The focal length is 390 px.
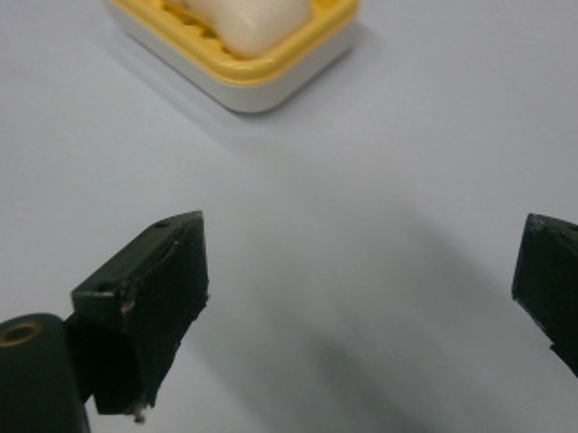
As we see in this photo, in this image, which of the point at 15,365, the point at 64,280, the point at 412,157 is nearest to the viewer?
the point at 15,365

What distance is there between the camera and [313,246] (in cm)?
17.9

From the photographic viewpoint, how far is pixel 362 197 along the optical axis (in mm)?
189

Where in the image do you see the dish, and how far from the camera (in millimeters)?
(246, 46), 190 millimeters

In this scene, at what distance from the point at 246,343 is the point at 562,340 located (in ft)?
0.38

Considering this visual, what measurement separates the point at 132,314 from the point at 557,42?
28.4cm

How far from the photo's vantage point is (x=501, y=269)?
0.17 metres

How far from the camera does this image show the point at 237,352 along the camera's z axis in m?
0.16

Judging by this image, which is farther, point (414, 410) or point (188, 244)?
point (414, 410)

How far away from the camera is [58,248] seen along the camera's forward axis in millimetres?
184

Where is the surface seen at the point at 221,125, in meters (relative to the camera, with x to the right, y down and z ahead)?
(-0.035, -0.048, 0.212)

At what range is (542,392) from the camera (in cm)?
14.7

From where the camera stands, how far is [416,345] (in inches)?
6.20

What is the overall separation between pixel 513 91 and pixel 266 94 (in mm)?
143

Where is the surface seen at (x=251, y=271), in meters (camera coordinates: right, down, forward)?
(-0.016, 0.024, 0.175)

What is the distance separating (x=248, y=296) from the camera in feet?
0.56

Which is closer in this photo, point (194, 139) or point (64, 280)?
point (64, 280)

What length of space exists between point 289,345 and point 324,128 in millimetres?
112
